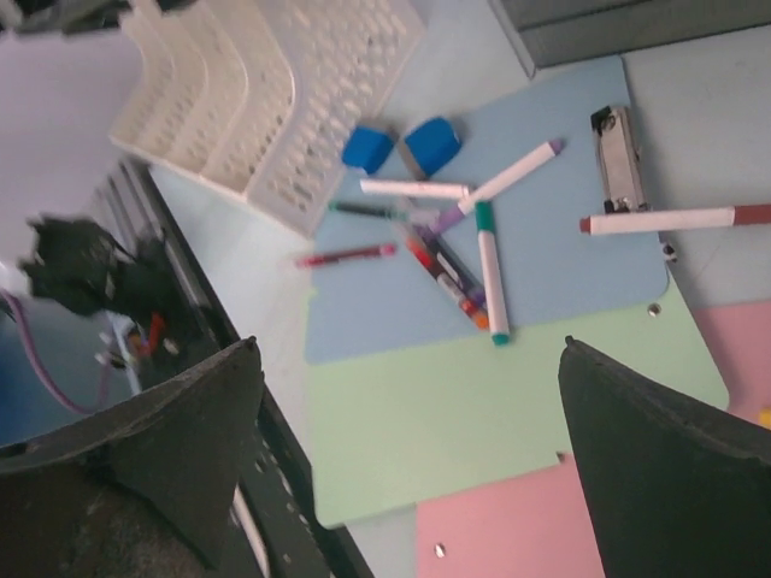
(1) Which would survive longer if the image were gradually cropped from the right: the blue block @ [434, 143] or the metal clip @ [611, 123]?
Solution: the blue block
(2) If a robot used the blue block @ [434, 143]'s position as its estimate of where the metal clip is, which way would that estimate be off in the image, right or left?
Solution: left
